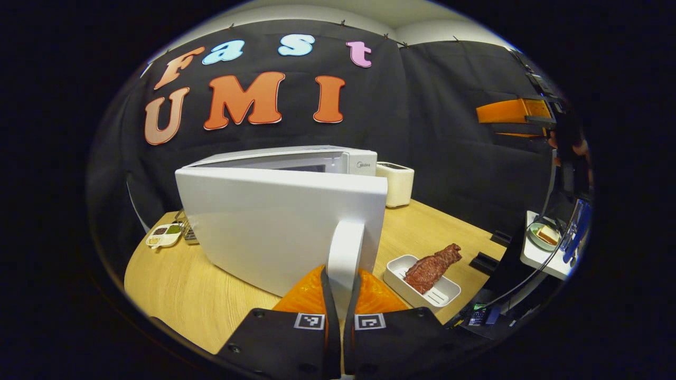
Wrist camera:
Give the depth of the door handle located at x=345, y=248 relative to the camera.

approx. 11.5 cm

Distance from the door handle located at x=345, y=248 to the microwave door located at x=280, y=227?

approx. 7.4 cm

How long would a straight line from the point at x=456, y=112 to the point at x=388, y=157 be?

approx. 58.1 cm

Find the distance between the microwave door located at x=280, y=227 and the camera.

approx. 15.6 cm

